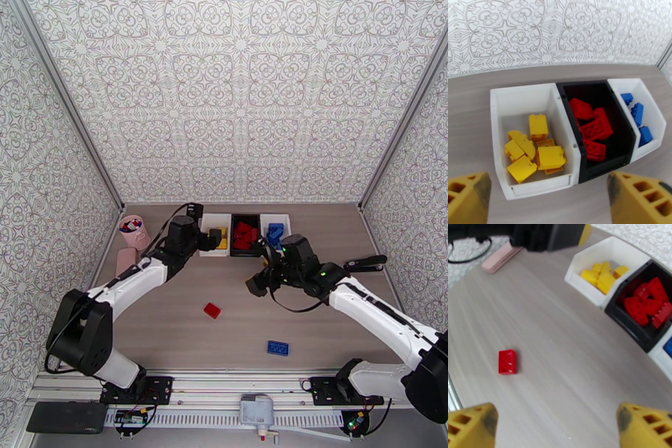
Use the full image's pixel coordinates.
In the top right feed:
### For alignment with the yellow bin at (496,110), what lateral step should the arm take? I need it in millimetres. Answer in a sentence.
The left/right gap between the gripper fingers and the yellow bin at (496,110) measures 81 mm to the left.

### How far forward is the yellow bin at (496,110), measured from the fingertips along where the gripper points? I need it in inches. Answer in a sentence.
The gripper's remaining advance to be level with the yellow bin at (496,110) is 5.9 in.

